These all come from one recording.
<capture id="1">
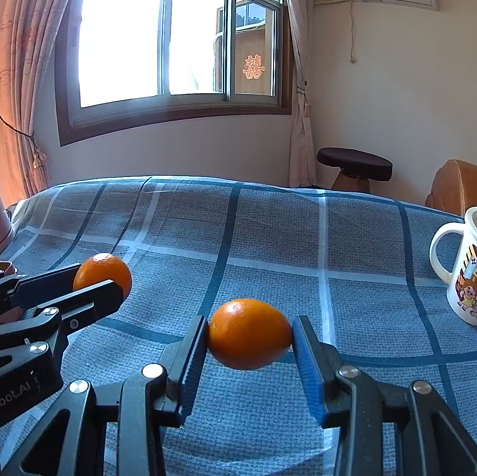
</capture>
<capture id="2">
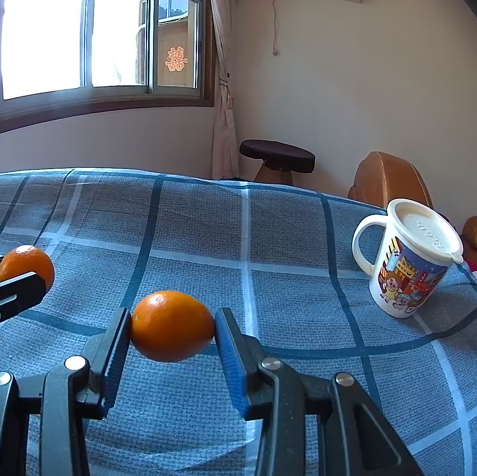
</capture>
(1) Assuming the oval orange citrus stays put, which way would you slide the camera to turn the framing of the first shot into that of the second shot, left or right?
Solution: right
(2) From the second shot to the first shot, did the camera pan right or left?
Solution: left
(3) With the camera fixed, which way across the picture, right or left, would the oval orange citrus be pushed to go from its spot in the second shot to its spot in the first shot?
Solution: right
